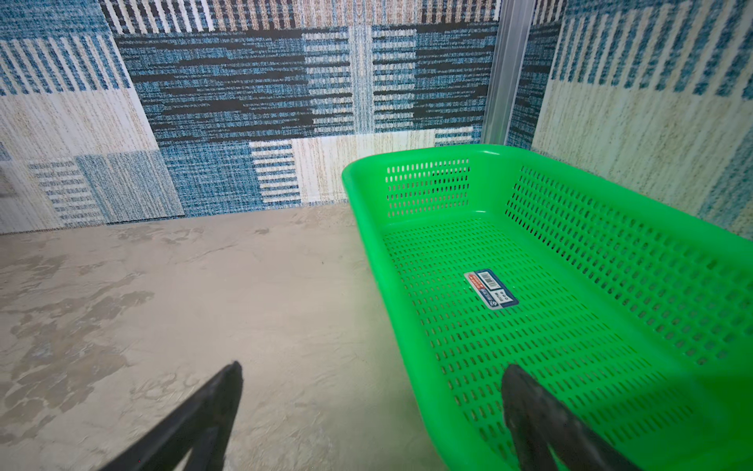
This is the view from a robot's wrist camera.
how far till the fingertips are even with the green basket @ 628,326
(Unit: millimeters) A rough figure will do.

111 mm.

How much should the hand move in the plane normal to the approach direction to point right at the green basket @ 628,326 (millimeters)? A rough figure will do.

Right by 231 mm / down by 88 mm.

